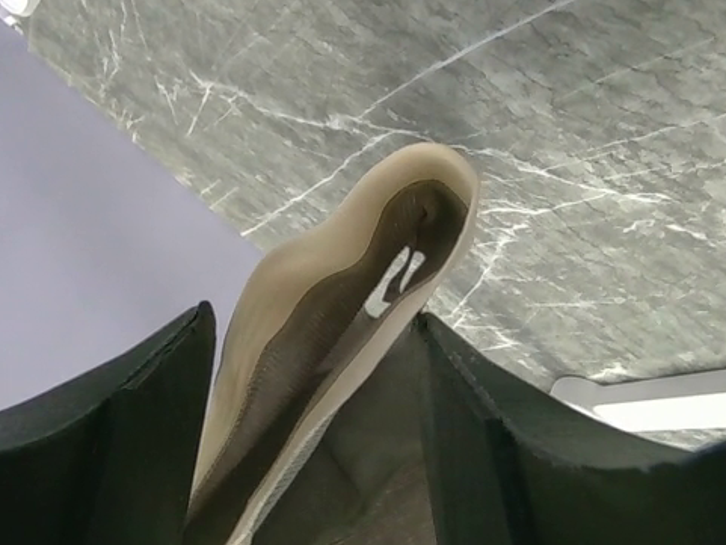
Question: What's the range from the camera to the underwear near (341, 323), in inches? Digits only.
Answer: 6.9

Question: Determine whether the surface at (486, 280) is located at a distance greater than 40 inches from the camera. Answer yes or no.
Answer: No.

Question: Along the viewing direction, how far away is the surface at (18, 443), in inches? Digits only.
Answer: 2.6

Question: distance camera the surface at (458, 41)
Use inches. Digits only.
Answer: 12.0

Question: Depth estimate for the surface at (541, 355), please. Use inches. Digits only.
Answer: 18.5

